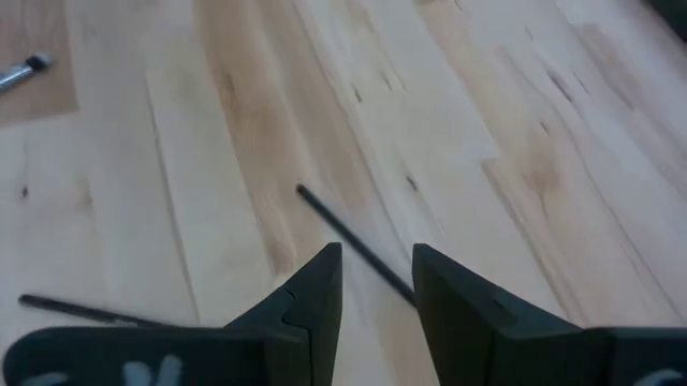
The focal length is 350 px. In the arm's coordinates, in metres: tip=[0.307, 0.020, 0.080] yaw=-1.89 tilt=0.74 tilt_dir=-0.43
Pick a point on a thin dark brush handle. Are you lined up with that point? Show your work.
Thin dark brush handle: pixel (390, 277)
Spot straight below the gripper: (344, 289)
Offset right in the picture ≈ 0.027 m
Offset up in the picture ≈ 0.008 m
Picture right, in the arm's axes = (cos(yaw), sin(yaw)) = (cos(-1.89), sin(-1.89)) = (-0.314, -0.949)
Picture up, in the arm's axes = (-sin(yaw), cos(yaw)) = (0.949, -0.314)
Move = offset right · picture right + offset up · picture up = 0.027 · (-0.314, -0.949) + 0.008 · (0.949, -0.314) = (-0.001, -0.028) m
Goal = tip + move = (0.307, 0.020) + (-0.001, -0.028) = (0.306, -0.008) m
Distance to move = √((-0.001)² + (-0.028)²) = 0.028 m
Lined up (within 0.02 m)? 0.028 ≥ 0.02, so no
